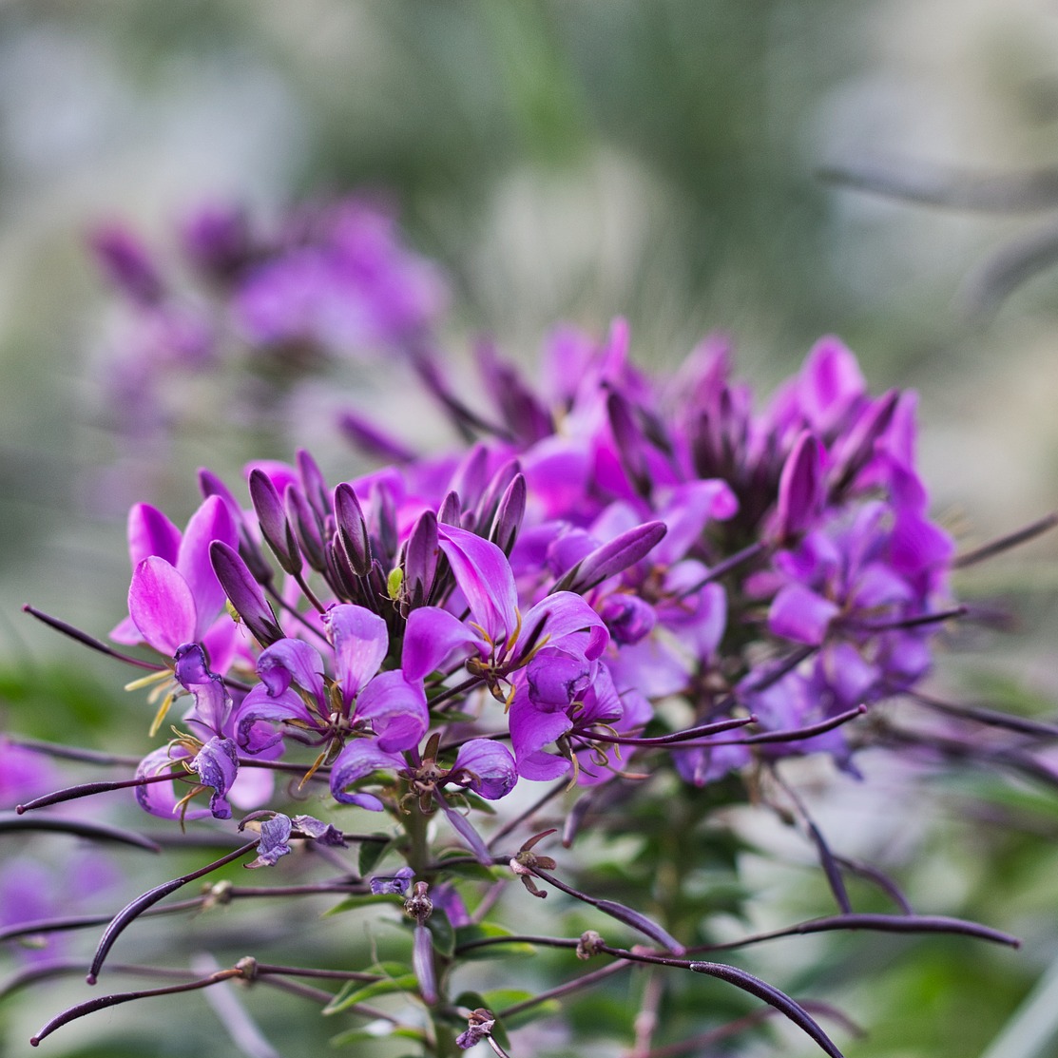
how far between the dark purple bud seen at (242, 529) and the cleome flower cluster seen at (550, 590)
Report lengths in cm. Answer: 5.4 cm
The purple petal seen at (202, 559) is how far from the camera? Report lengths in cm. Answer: 27.9 cm
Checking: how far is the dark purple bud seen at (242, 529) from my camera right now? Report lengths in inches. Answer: 11.6 in
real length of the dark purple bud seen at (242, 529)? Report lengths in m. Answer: 0.021 m
